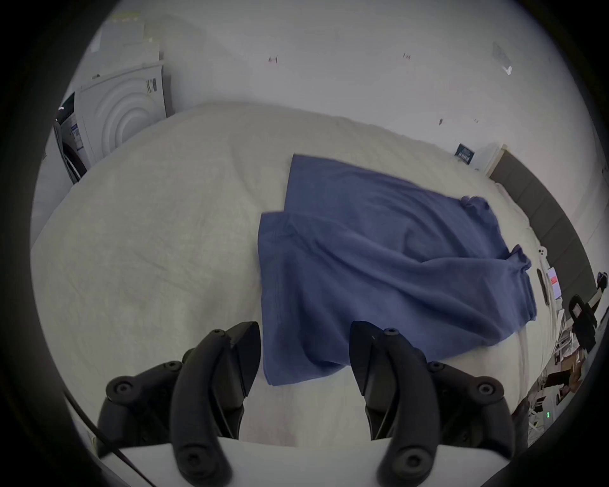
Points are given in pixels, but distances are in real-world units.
Euclidean the spot at pixel [340, 286]–the spot at pixel [220, 136] - 428 mm
the spot at pixel [340, 286] depth (from camera) - 163 mm
closer to viewer the spot at pixel [220, 136] vs the spot at pixel [295, 296] - The spot at pixel [295, 296]
sensor-to-spot at pixel [326, 91] distance - 685 mm
